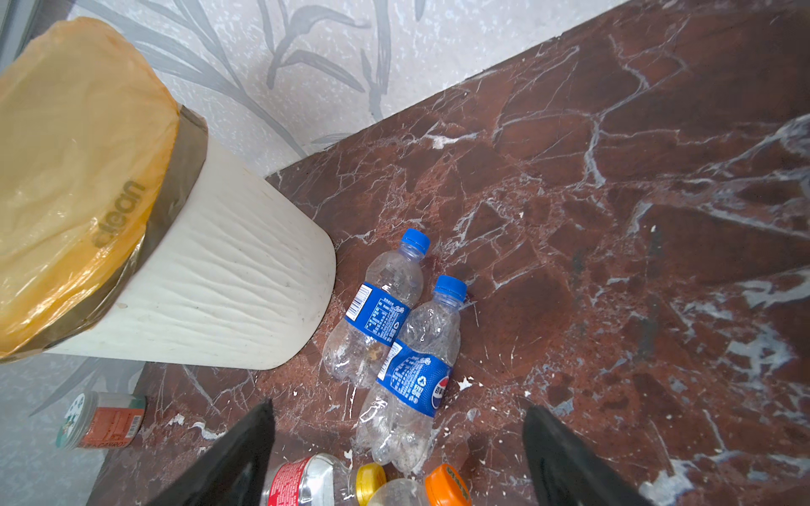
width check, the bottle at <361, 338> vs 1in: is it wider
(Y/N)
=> Y
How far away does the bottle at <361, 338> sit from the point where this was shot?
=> 268mm
